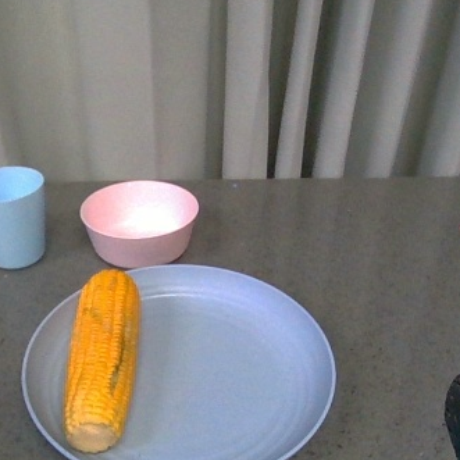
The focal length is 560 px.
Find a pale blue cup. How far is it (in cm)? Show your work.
Location: (13, 238)
Edges: (4, 167), (4, 267)
Span in the image = 267 − 167 = 100 px
Physical span ≈ 10.1 cm
Distance from the camera = focal length × physical span ÷ span in the image = 560 × 10.1 ÷ 100 = 56.6 cm
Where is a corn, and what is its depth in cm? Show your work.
Location: (103, 352)
Edges: (68, 357), (136, 364)
Span in the image = √((136 − 68)² + (364 − 357)²) = 68 px
Physical span ≈ 4.7 cm
Distance from the camera = focal length × physical span ÷ span in the image = 560 × 4.7 ÷ 68 = 38.7 cm
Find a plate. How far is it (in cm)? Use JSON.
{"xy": [235, 373], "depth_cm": 41.8}
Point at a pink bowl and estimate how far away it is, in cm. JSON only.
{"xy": [139, 221], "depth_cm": 60.2}
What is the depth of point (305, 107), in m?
0.66
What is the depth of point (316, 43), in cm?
61.6
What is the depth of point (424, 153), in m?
0.73
